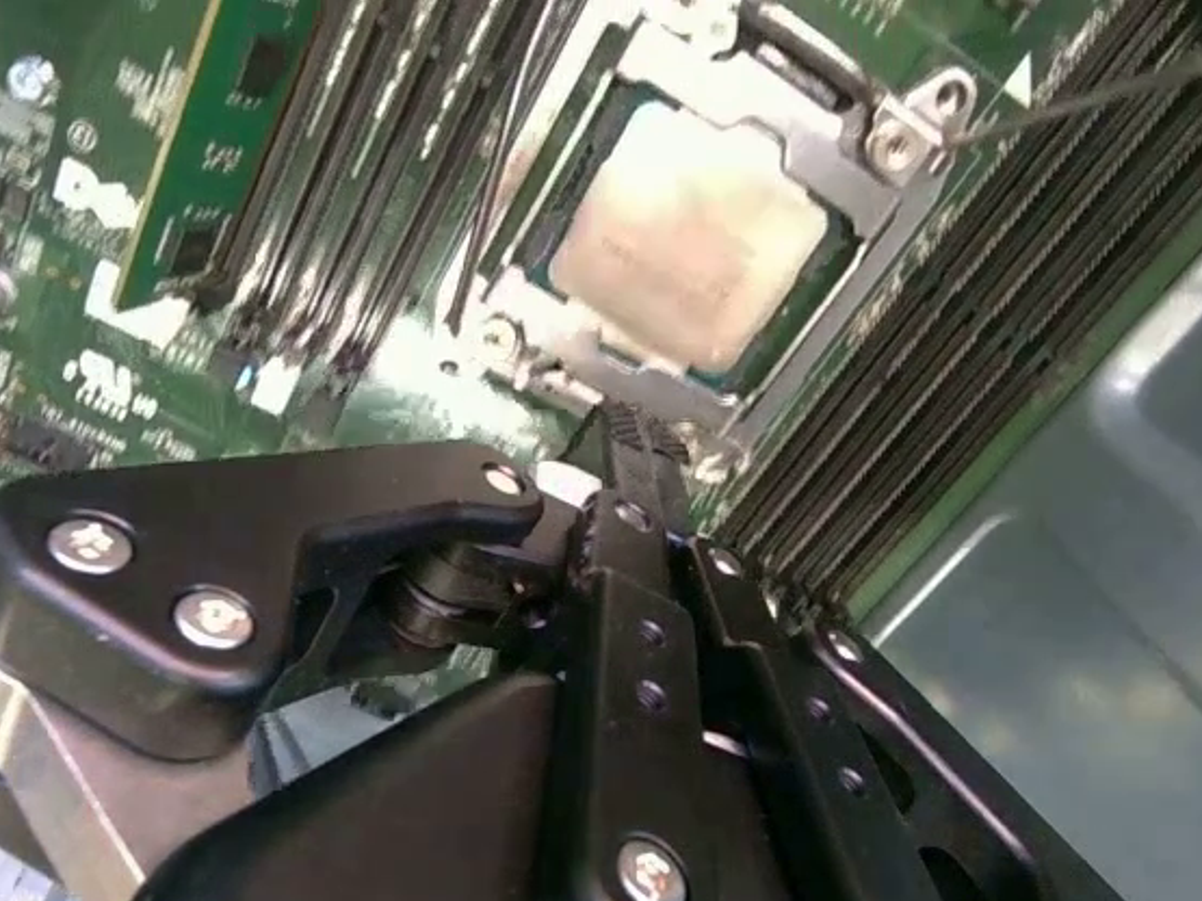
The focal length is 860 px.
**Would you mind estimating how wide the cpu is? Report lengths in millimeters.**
43 mm or so.

